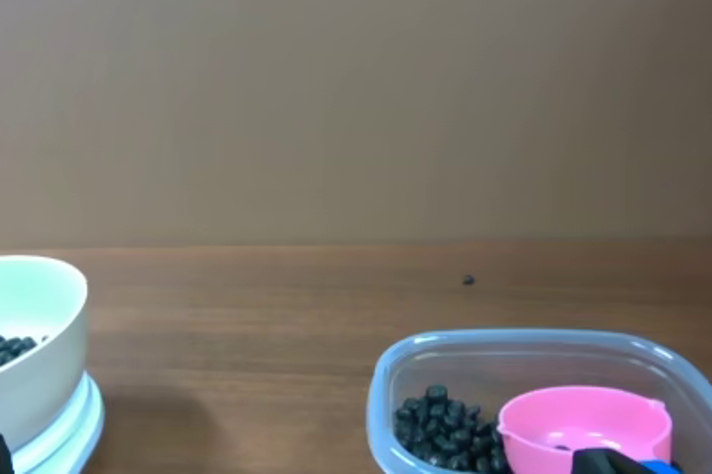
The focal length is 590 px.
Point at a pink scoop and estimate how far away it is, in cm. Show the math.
Location: (560, 420)
Edges: (505, 444), (667, 413)
Size in the image = sqrt((667 - 505)^2 + (444 - 413)^2) = 165 px
Actual size ≈ 7.7 cm
Depth = focal length * actual size / size in the image = 590 * 7.7 / 165 = 27.5 cm
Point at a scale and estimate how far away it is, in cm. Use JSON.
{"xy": [48, 460], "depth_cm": 33.1}
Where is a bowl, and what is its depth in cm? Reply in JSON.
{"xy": [8, 295], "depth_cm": 40.4}
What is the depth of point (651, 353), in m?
0.30
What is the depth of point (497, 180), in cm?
58.8
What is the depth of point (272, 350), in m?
0.46
